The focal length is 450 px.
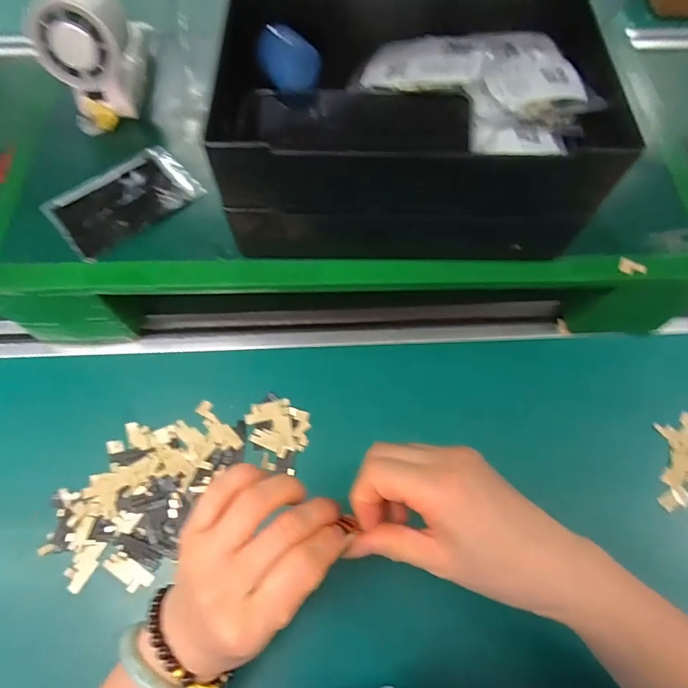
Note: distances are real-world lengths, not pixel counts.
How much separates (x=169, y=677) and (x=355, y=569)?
164 mm

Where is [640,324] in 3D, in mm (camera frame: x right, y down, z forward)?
(279, -19, 422)

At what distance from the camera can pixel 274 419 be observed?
409mm

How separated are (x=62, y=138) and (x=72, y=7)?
0.369ft

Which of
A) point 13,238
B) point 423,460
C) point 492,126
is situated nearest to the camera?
point 423,460

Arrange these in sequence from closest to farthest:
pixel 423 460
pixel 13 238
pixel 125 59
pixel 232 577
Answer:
pixel 232 577
pixel 423 460
pixel 13 238
pixel 125 59

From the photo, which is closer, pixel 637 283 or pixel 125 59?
pixel 637 283

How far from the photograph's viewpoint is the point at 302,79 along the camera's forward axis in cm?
32.8

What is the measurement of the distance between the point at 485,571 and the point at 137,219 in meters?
0.347

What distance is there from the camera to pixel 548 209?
0.995 feet

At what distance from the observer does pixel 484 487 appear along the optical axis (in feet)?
0.727

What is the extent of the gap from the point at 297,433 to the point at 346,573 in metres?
0.121

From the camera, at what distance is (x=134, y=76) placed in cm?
40.6

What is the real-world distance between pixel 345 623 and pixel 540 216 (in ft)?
1.101

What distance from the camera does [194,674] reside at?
0.236m

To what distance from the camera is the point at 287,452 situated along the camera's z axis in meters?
0.400

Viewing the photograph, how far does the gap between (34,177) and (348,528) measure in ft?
1.245

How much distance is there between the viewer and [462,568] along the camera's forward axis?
0.730 feet

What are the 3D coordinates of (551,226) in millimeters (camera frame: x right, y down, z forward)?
(148, -84, 319)

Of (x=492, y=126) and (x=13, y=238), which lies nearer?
(x=492, y=126)

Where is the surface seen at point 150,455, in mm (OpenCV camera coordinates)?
(-168, 97, 390)

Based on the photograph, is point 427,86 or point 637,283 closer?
point 427,86

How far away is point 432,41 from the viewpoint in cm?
32.9
